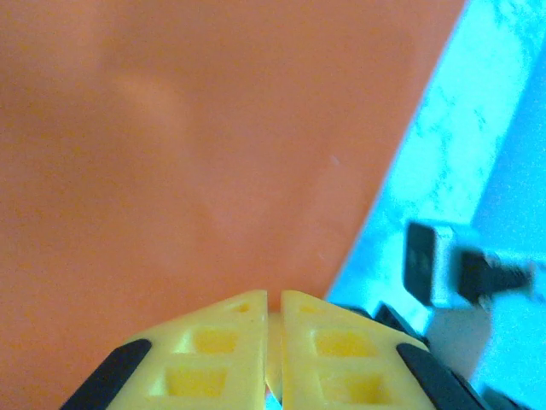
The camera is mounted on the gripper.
**Which one is more in the foreground, pixel (101, 205) or pixel (177, 323)?**
Pixel (177, 323)

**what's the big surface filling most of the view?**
A plain orange-brown surface

**i need the depth for the spot at (171, 154)
I need it in millimetres.**
About 125 millimetres

**Quick one: depth of pixel (309, 25)? I need it in millimetres.**
About 150 millimetres

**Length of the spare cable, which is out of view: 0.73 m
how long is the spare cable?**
0.73 m

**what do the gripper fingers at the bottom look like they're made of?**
Yellow plastic, by the look

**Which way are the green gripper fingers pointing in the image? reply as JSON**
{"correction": "the gripper fingers are yellow, not green", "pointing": "up"}

